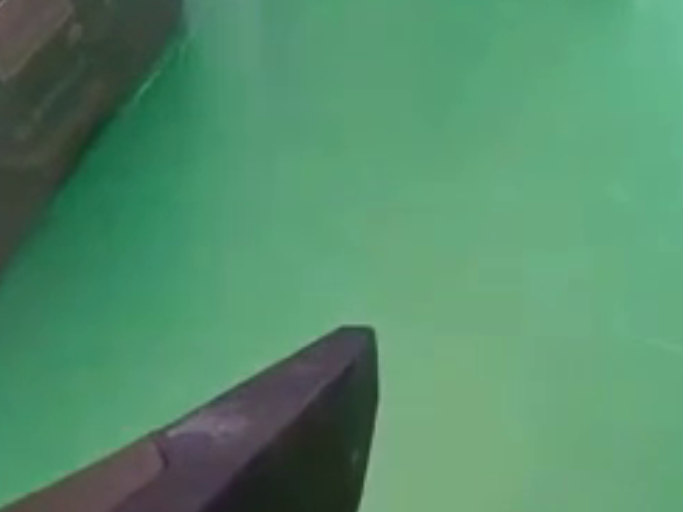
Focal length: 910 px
Question: Guess how far the point at x=205, y=463 is from the lens.
Answer: 8 cm

Question: How far are the point at x=494, y=264 and the point at x=205, y=463 from each other?
Answer: 17 cm

Question: What is the distance between the camera and the point at x=494, y=264?
Answer: 24 cm

Question: Give me the range from the camera to the point at x=177, y=275.
Answer: 25 cm

Question: Is the gap between the camera and the point at x=547, y=88 smaller than 10 cm? (Y/N)
Answer: N

Question: What's the range from the camera to the point at x=236, y=222?
Answer: 26 cm

Question: what depth is the point at x=508, y=339 at
Answer: 22 cm

